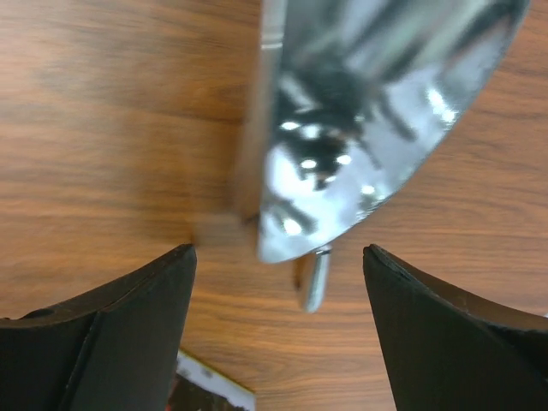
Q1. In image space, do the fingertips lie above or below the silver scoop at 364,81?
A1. below

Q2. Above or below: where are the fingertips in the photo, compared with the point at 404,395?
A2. above

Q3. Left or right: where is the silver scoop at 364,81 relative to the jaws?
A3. right

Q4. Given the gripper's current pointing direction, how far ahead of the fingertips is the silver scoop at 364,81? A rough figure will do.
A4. around 2cm

